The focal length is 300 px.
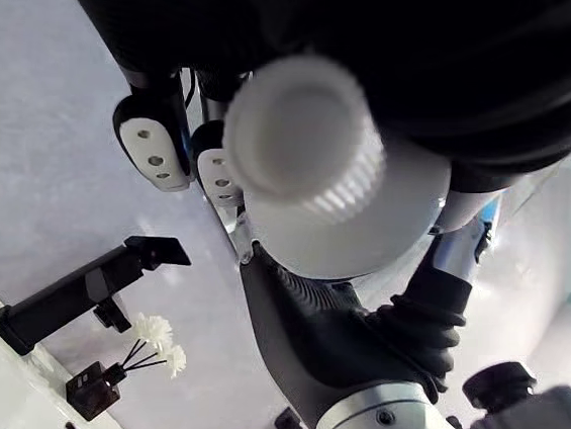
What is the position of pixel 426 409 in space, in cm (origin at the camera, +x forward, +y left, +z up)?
(10.1, -4.8, -6.5)

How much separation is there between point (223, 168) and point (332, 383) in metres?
0.085

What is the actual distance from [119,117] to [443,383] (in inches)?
5.83

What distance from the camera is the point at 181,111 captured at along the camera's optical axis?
0.309 ft

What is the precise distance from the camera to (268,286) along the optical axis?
0.126 meters

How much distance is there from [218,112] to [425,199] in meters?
0.064

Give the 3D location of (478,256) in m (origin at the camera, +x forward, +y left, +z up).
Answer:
(0.230, -0.147, -0.032)

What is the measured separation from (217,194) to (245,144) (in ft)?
0.193

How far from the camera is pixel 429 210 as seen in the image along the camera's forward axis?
0.221ft

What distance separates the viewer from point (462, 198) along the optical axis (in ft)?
0.254

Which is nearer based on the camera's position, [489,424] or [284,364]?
[489,424]

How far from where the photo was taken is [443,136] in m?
0.053

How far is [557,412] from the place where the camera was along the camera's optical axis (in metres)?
0.071

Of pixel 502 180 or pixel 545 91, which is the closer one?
pixel 545 91

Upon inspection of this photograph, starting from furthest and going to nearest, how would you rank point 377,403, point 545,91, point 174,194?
point 174,194 → point 377,403 → point 545,91

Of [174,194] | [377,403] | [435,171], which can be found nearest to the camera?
[435,171]

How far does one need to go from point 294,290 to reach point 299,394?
0.123ft

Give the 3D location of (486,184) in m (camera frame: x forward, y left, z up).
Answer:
(0.072, -0.048, 0.007)

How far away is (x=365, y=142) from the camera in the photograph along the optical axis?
54 millimetres

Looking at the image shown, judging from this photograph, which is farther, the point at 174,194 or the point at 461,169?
the point at 174,194

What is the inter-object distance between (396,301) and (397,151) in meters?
0.121

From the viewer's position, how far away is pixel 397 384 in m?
0.107

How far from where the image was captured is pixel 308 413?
109 millimetres
